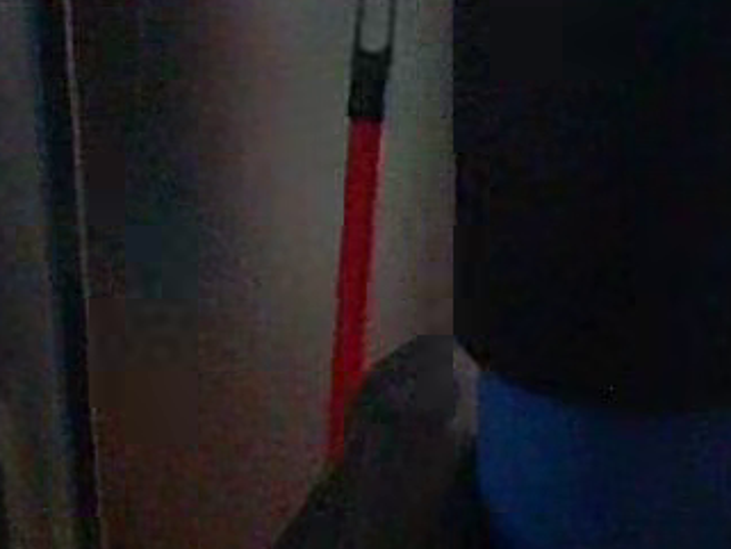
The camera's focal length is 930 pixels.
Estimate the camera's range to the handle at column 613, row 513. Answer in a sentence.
It's roughly 61 mm from the lens.
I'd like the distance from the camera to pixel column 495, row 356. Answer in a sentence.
It's roughly 62 mm from the lens.
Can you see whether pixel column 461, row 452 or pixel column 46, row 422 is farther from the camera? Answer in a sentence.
Pixel column 46, row 422 sits farther back.
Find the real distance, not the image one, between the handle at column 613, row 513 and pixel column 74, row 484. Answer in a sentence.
My estimate is 834 mm.
